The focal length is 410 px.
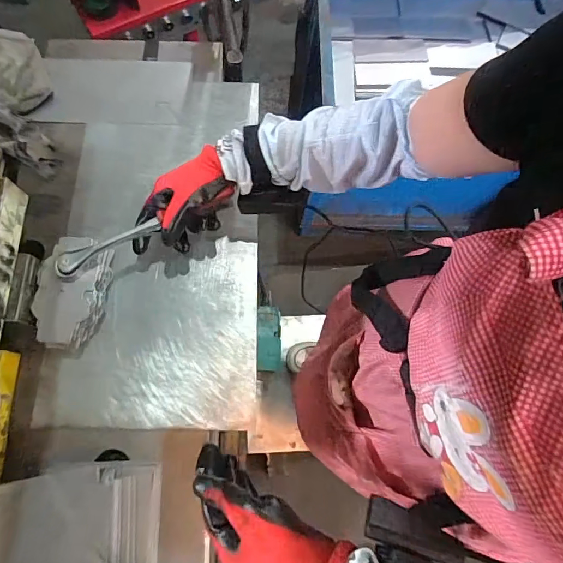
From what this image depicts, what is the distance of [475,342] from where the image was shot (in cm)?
24.3

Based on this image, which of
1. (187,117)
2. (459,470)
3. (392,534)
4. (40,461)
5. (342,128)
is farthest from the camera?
(187,117)

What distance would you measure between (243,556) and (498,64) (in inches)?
16.25

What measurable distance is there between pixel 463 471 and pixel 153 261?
0.40 meters

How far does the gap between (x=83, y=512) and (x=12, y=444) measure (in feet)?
0.42

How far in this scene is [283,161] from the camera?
1.412 ft

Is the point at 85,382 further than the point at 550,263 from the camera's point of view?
Yes

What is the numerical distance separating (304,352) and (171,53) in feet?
3.05

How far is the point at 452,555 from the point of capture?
1.106 ft

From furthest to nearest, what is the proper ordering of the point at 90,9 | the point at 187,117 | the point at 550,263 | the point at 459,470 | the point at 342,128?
the point at 90,9
the point at 187,117
the point at 342,128
the point at 459,470
the point at 550,263

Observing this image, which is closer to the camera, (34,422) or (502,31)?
(34,422)

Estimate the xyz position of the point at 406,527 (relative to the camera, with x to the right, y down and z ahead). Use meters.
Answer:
(0.093, 0.182, 0.344)

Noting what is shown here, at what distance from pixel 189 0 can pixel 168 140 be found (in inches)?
26.56

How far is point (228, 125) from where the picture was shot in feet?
1.97

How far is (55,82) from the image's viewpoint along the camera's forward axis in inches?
22.93

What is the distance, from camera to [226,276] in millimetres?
543

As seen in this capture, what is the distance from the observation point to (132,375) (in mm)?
506

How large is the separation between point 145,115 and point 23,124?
6.92 inches

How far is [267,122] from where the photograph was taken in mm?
429

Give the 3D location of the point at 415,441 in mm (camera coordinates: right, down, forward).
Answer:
(126, 147, 422)

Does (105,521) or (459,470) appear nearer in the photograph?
(459,470)

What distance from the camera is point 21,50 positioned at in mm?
565

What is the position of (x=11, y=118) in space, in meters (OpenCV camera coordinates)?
(-0.390, -0.235, 0.537)
